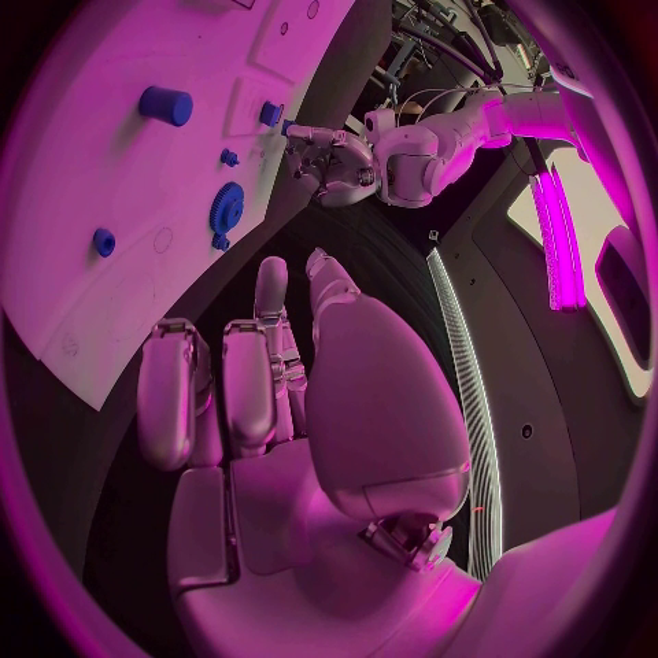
Give the depth of the spot at column 259, row 135 relative to the camera. Give it in mm. Around 191 millimetres.
What's the distance to the spot at column 236, row 150 from the camera position? Give it in mm. Around 171 millimetres.
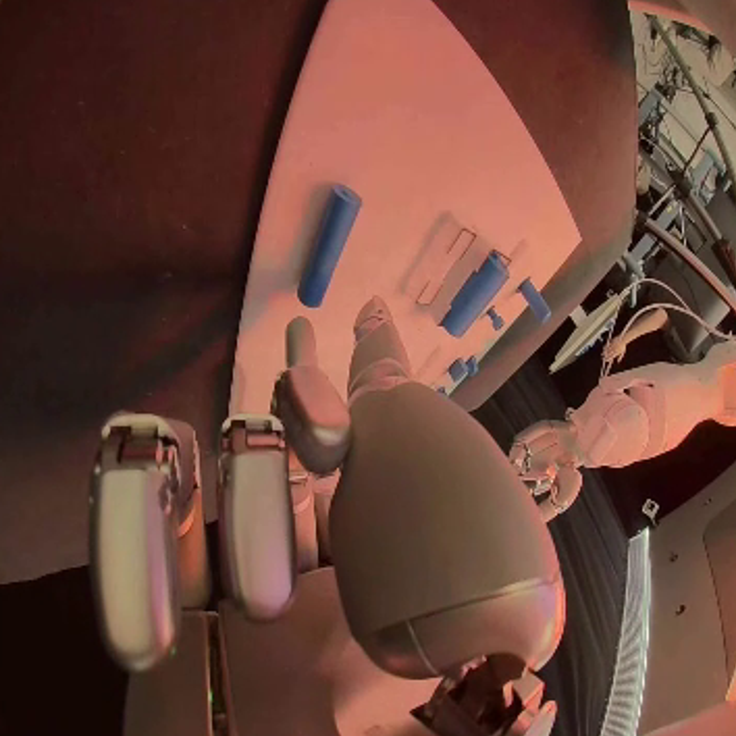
Give the depth of the spot at column 285, row 167 relative to the camera. Give it in mm. Around 99 millimetres.
What's the distance to the spot at column 200, row 416 from the camera position? Give it in mm. Around 177 millimetres.
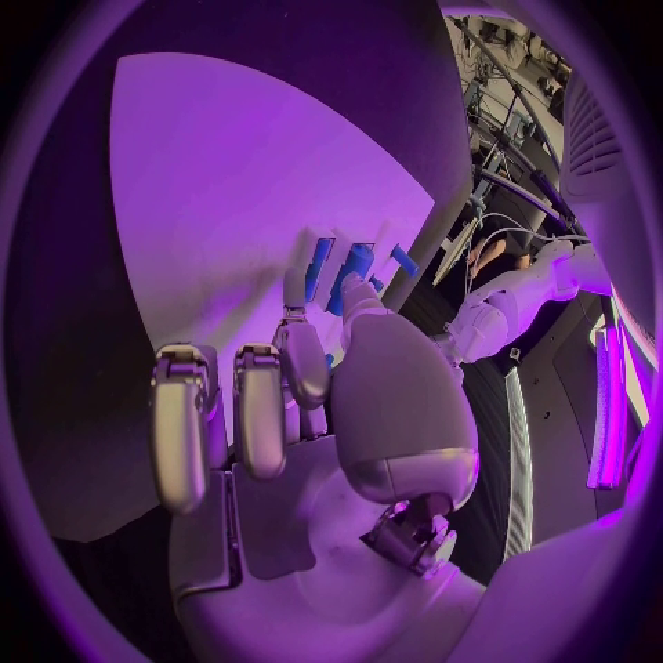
Give the depth of the spot at column 205, row 312 relative to the camera. Give it in mm. Around 106 millimetres.
What's the distance to the spot at column 310, row 228 from the camera position? Give it in mm. Around 129 millimetres.
